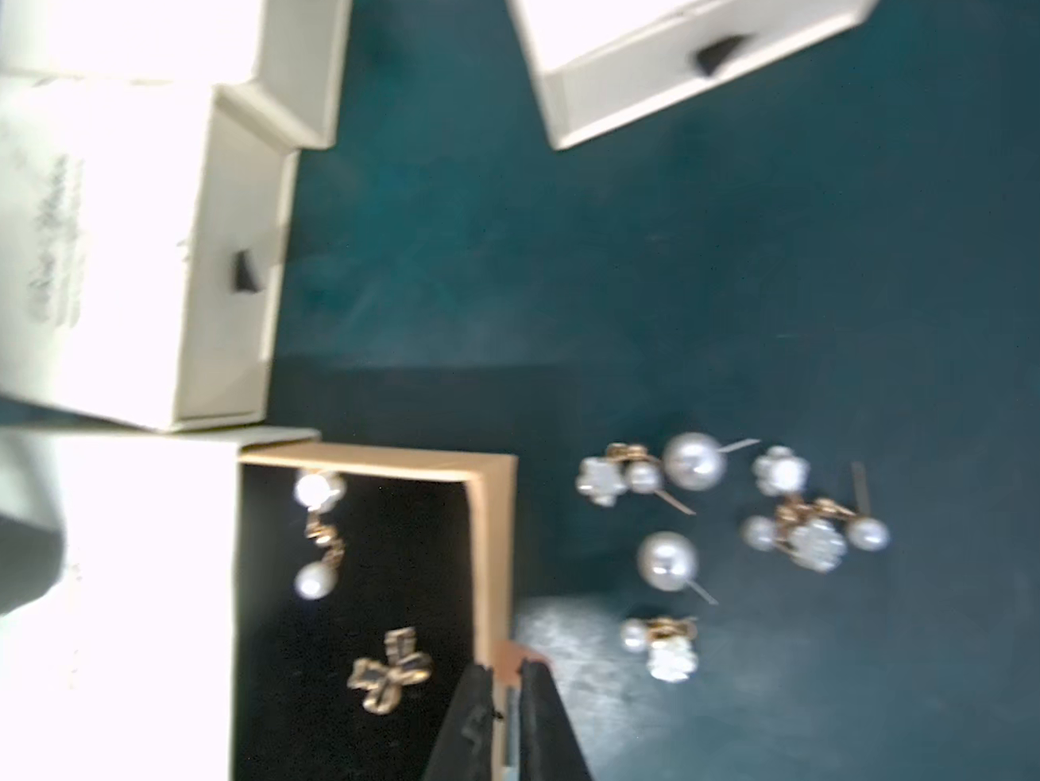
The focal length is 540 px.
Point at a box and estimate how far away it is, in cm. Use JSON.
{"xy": [117, 196], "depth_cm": 13.6}
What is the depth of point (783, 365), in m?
0.14
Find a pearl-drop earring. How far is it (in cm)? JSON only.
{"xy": [667, 554], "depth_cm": 13.7}
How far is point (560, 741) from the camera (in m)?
0.07
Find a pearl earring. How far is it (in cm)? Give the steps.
Location: (318, 485)
Edge pixels: (319, 471), (319, 598)
Size in the image = 598 - 471 = 127 px
Physical size: about 3.4 cm
Distance = focal length * physical size / size in the image = 540 * 3.4 / 127 = 14.5 cm
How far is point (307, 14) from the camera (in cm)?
14.6
